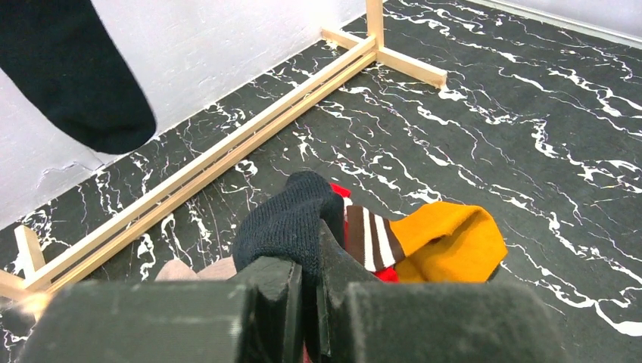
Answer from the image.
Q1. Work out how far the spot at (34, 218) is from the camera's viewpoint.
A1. around 49.6 cm

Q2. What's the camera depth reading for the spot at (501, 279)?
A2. around 31.7 cm

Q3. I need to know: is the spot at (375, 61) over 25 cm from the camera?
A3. yes

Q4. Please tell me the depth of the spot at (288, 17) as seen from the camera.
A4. around 58.4 cm

